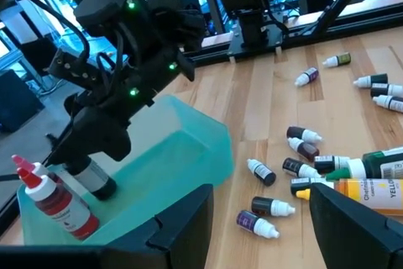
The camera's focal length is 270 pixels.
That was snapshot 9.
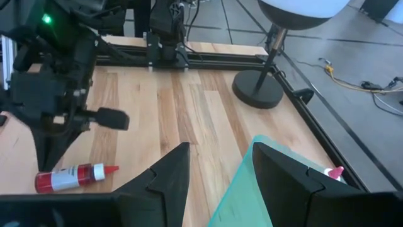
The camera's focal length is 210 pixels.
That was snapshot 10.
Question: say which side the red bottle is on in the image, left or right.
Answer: left

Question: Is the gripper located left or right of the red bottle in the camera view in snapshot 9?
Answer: right

